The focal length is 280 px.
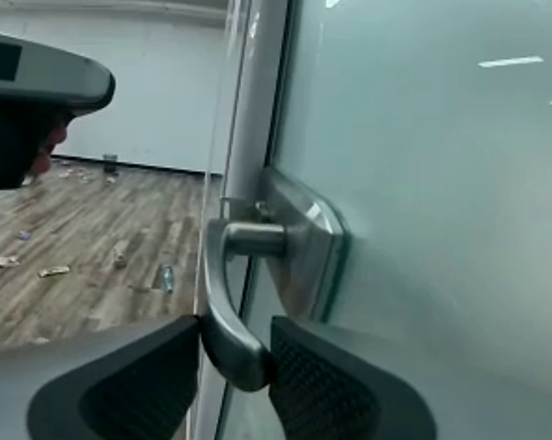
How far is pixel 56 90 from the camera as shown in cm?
12.2

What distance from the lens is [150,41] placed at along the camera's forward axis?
11.322 ft

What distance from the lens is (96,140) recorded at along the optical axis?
144.92 inches

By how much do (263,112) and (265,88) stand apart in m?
0.02

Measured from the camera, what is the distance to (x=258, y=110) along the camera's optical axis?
0.23m

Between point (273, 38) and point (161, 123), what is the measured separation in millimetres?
4249

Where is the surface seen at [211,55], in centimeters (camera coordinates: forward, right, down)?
(373.7, -93.8, -250.2)

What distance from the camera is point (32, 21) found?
2827mm

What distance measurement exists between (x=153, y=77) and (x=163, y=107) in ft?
1.61

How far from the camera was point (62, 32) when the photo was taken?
9.983 feet

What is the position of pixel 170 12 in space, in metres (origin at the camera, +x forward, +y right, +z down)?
(3.377, -1.547, -3.154)

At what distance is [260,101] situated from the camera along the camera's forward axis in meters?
0.23

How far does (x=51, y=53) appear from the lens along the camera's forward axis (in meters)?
0.12

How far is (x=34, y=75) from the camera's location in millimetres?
113

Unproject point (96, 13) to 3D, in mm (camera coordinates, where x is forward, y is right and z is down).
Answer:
(3093, -2740, -3155)
